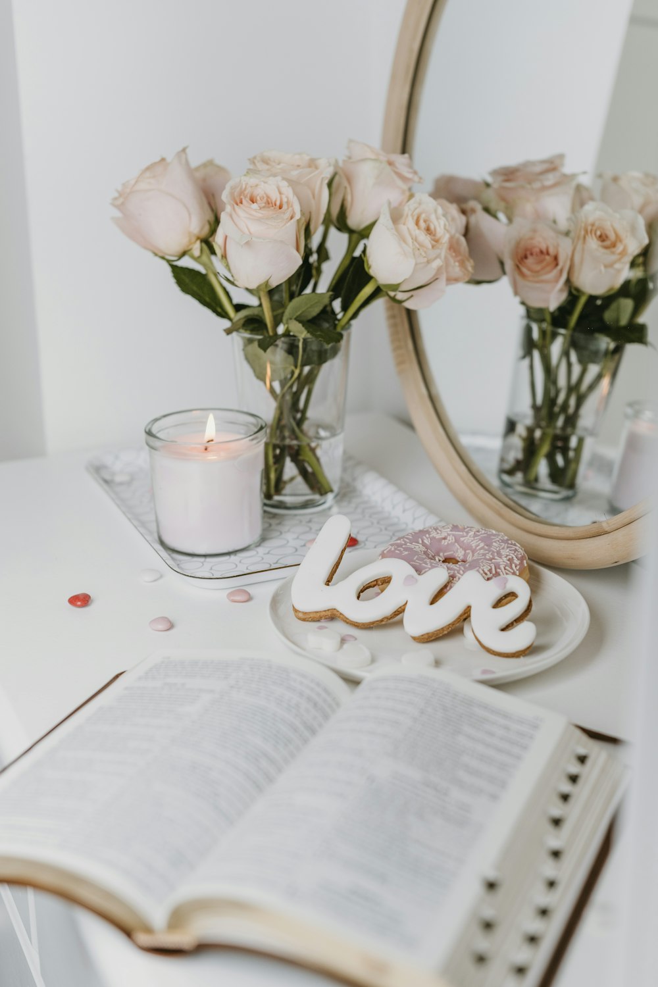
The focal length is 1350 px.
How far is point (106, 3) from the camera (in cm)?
104.2
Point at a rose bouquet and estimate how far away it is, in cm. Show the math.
Pixel: (296, 280)
Endpoints: (264, 153), (334, 493)
Size in pixels = √((334 − 264)² + (493 − 153)²) = 347 px
True size ≈ 24.0 cm
Depth = focal length × true size ÷ size in pixels = 1350 × 24.0 ÷ 347 = 93.4 cm
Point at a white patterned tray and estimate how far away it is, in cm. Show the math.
Pixel: (279, 529)
Endpoints: (126, 514), (433, 523)
Size in pixels = √((433 − 126)² + (523 − 514)²) = 307 px
True size ≈ 23.0 cm
Depth = focal length × true size ÷ size in pixels = 1350 × 23.0 ÷ 307 = 101.1 cm
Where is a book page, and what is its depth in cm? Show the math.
Pixel: (387, 811)
Endpoints: (179, 897), (535, 708)
Size in pixels = √((535 − 179)² + (897 − 708)²) = 403 px
True size ≈ 19.4 cm
Depth = focal length × true size ÷ size in pixels = 1350 × 19.4 ÷ 403 = 65.0 cm
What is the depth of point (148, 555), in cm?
95.4
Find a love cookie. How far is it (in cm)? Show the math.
Pixel: (411, 597)
Endpoints: (297, 572), (533, 625)
Size in pixels = √((533 − 297)² + (625 − 572)²) = 242 px
True size ≈ 14.9 cm
Depth = focal length × true size ÷ size in pixels = 1350 × 14.9 ÷ 242 = 83.1 cm
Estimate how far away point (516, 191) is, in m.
0.98
